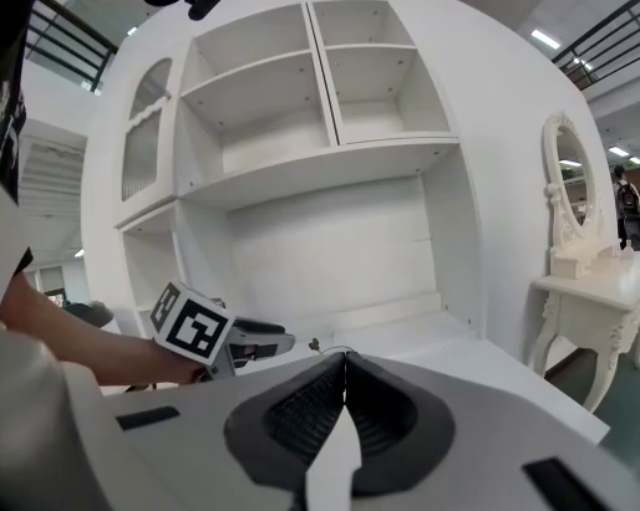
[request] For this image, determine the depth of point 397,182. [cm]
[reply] About 58.3 cm from the camera.
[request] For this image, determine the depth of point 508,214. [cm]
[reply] About 50.9 cm from the camera.
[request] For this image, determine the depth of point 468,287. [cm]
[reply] About 39.8 cm from the camera.
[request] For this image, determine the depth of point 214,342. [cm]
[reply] About 18.6 cm from the camera.
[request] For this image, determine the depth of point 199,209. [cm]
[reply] About 48.9 cm from the camera.
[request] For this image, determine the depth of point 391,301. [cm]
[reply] About 60.9 cm from the camera.
